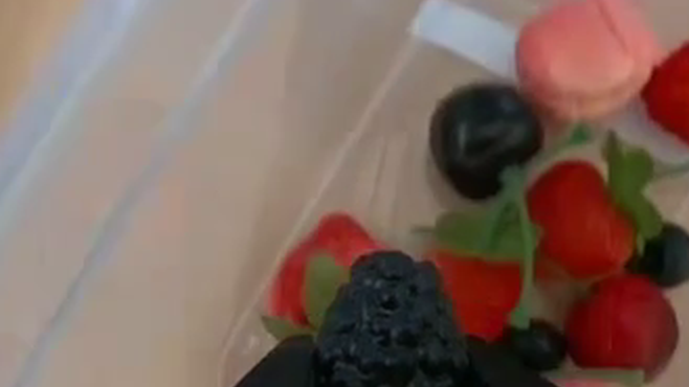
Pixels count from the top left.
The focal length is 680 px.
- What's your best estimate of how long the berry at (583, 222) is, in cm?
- 2.5 cm
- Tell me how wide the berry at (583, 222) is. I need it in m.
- 0.018 m
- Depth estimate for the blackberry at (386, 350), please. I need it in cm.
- 9.2 cm
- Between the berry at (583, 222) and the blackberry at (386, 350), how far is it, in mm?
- 72 mm
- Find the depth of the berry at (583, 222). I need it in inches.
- 5.7 in
